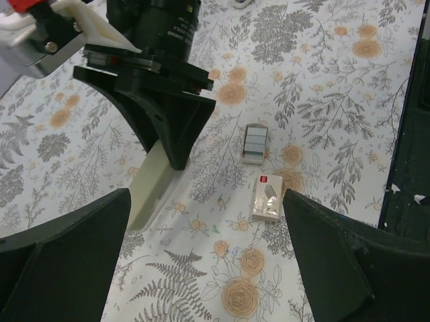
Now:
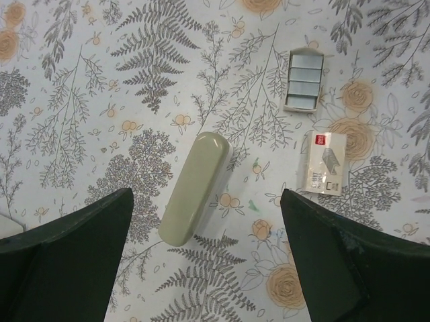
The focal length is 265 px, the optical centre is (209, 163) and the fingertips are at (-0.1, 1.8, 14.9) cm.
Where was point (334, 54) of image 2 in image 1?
[277, 129]
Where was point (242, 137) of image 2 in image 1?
[212, 180]
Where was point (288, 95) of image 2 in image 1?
[244, 151]
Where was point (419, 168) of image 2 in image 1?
[337, 203]
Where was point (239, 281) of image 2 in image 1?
[200, 292]
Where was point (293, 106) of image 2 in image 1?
[247, 159]
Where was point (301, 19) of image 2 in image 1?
[256, 108]
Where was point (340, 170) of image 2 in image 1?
[278, 200]
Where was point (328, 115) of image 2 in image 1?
[273, 166]
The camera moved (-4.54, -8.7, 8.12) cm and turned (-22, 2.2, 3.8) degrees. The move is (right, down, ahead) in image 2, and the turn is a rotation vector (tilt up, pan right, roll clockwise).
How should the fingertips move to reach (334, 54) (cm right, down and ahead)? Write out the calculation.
In image 1: (277, 129)
Lens distortion: small
Corrected for the turn = (277, 129) rotated by (22, -2.2, -3.8) degrees = (268, 10)
Parallax in x = 268 - 334 = -66 px
Pixels from centre = 268 - 209 = 59 px
Depth = (focal length · move right - pixels from centre · move ahead) / parallax = (265 · (-4.54) - 59 · 8.12) / (-66) = (-1203.1 - 479.08) / (-66) = -1682.18 / (-66) = 25.5 cm
Right of the camera ≈ 12.2 cm
Down from the camera ≈ -10.6 cm
From the fingertips = (right, down, depth) - fingertips = (12.2, -10.6, 25.5) - (-0.1, 1.8, 14.9) = (12.3, -12.4, 10.6) cm
If I closed now, would that point be between the fingertips? no
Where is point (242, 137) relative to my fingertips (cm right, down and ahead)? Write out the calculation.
In image 1: (212, 180)
Lens distortion: small
Corrected for the turn = (212, 180) rotated by (22, -2.2, -3.8) degrees = (199, 75)
Parallax in y = 75 - 137 = -62 px
Pixels from centre = 75 - 163 = -88 px
Depth = (focal length · move down - pixels from centre · move ahead) / parallax = (265 · (-8.7) - (-88) · 8.12) / (-62) = (-2305.5 - (-714.56)) / (-62) = -1590.94 / (-62) = 25.7 cm
Right of the camera = (x - centre x) · depth / focal length = (242 - 209) · 25.7 / 265 = 3.2 cm
Down from the camera = (y - centre y) · depth / focal length = (137 - 163) · 25.7 / 265 = -2.5 cm
From the fingertips = (right, down, depth) - fingertips = (3.2, -2.5, 25.7) - (-0.1, 1.8, 14.9) = (3.3, -4.3, 10.8) cm
If I closed now, would that point be between the fingertips? no
